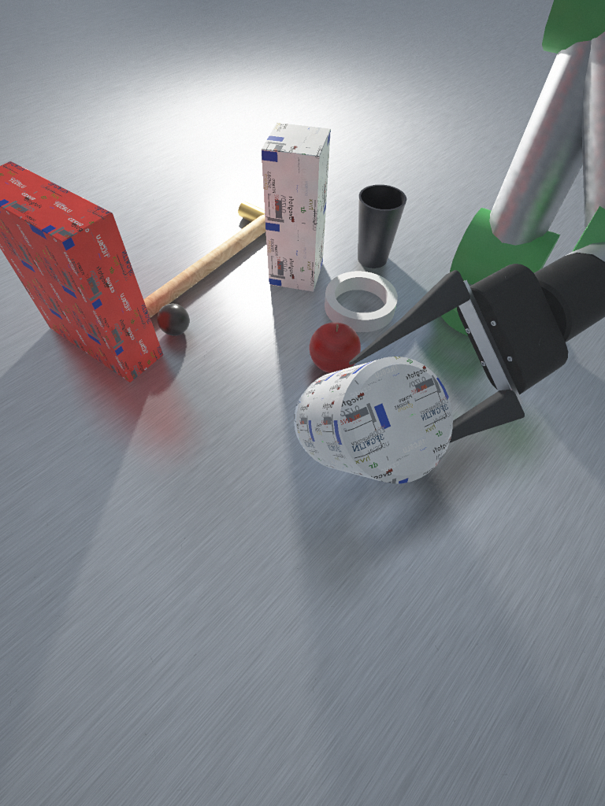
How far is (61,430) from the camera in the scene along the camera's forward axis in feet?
1.738

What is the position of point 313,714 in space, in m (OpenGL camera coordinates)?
(0.009, -0.259, -0.374)

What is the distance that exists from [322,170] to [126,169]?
0.518m

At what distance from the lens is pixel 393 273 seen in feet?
2.312

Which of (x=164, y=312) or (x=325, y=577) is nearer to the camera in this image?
(x=325, y=577)

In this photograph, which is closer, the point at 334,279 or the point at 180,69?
the point at 334,279

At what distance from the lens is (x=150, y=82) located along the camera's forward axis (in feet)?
3.678

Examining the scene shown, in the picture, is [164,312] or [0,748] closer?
[0,748]

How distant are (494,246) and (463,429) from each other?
0.285m

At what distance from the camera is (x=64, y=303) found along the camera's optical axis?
20.26 inches

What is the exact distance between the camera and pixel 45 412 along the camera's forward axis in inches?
21.45

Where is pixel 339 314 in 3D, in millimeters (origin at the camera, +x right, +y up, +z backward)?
(50, 122, -619)

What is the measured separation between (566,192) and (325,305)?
312 mm

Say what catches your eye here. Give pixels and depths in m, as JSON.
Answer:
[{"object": "box", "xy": [76, 271], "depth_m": 0.430}]

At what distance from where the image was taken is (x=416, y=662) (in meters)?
0.397

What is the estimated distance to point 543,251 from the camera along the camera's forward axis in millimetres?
524

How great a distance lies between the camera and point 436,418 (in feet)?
1.010

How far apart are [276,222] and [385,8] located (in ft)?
4.739
